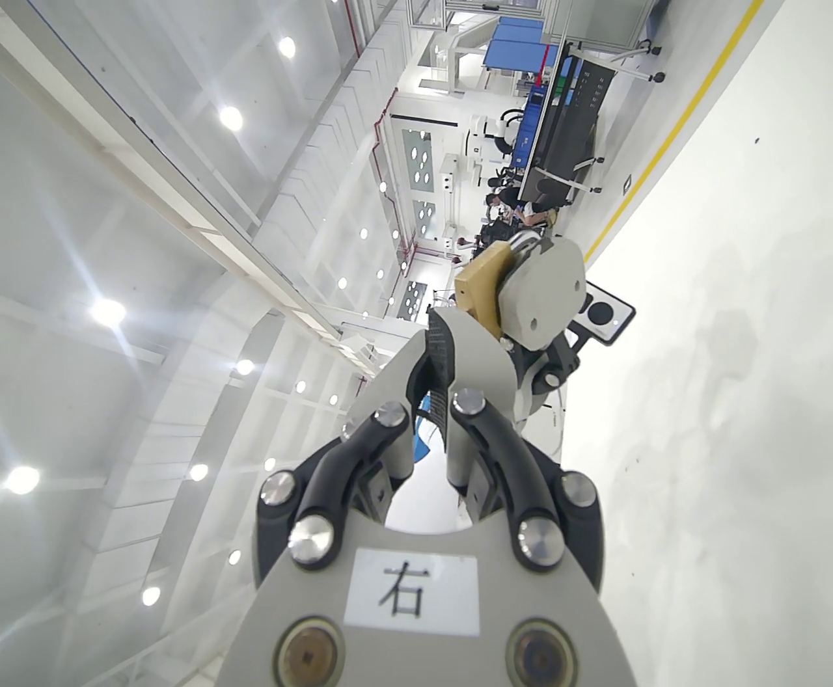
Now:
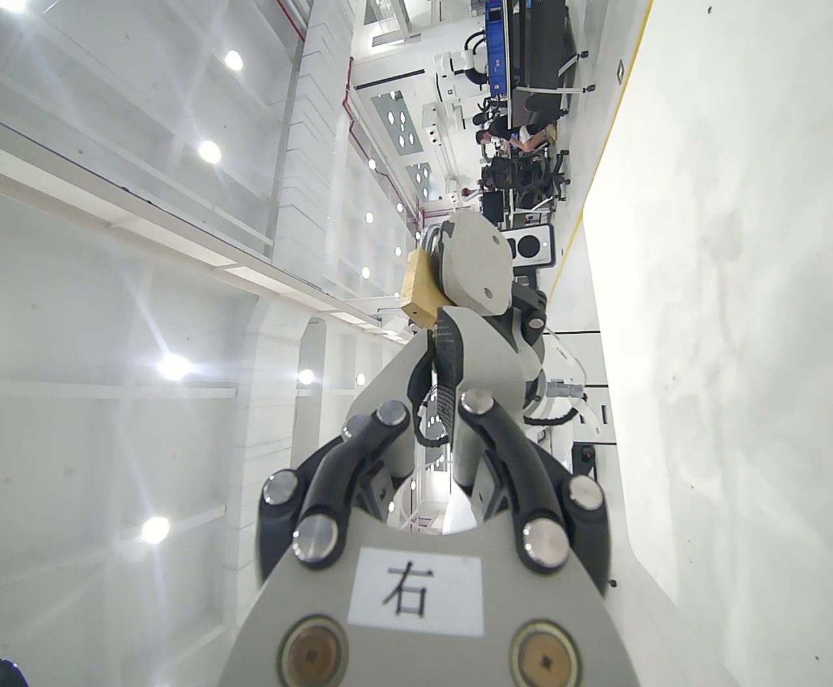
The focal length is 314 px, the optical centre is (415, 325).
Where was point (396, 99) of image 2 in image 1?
[424, 139]
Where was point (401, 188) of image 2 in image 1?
[403, 218]
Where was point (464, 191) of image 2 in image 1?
[460, 240]
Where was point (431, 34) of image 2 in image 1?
[474, 97]
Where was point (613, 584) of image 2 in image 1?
hidden
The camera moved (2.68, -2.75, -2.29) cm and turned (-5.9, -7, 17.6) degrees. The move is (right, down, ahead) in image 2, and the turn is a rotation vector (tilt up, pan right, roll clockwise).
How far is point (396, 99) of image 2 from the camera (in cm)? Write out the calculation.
In image 1: (424, 139)
Lens distortion: small
Corrected for the turn = (424, 139) rotated by (5.9, 7, -17.6) degrees = (398, 93)
Parallax in y = 93 − 99 = -6 px, too small to triangulate
Estimated depth ≈ 597.4 cm
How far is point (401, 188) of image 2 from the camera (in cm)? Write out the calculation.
In image 1: (403, 218)
Lens distortion: small
Corrected for the turn = (403, 218) rotated by (5.9, 7, -17.6) degrees = (403, 185)
Parallax in y = 185 − 188 = -3 px, too small to triangulate
Estimated depth ≈ 720.0 cm
